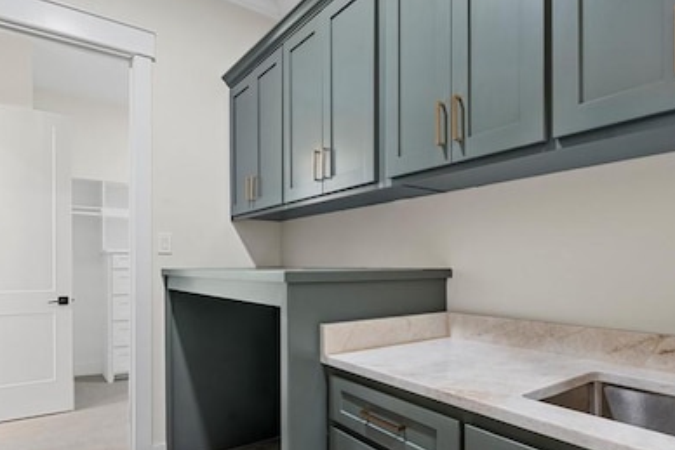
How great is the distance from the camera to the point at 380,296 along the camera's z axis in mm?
1660

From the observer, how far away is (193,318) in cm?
275

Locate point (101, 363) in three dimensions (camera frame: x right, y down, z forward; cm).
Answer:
(-233, 140, 482)

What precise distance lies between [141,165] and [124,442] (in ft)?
5.67

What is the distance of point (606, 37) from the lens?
3.55 feet

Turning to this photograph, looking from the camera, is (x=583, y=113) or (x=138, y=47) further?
(x=138, y=47)

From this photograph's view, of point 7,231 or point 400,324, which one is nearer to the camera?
point 400,324

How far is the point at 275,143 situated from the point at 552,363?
165 centimetres

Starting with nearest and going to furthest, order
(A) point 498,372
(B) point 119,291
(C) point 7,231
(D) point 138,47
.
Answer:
(A) point 498,372 < (D) point 138,47 < (C) point 7,231 < (B) point 119,291

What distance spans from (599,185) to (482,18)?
24.2 inches

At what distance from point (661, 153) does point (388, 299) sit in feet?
3.10

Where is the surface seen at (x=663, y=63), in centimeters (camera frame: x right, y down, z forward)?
(68, -33, 98)

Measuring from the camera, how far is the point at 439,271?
6.20 ft

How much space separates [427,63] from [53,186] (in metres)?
3.24

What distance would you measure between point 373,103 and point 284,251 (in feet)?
5.26

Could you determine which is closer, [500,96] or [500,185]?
[500,96]

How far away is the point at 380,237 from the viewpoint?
236cm

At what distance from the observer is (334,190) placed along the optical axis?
1.99m

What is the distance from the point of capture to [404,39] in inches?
64.2

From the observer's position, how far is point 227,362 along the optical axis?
2.83 meters

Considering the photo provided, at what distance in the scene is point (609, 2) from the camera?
108cm

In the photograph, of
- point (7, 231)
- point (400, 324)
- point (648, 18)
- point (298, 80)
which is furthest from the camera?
point (7, 231)

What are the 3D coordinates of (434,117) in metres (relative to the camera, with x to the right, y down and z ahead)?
(0.30, -0.33, 1.50)
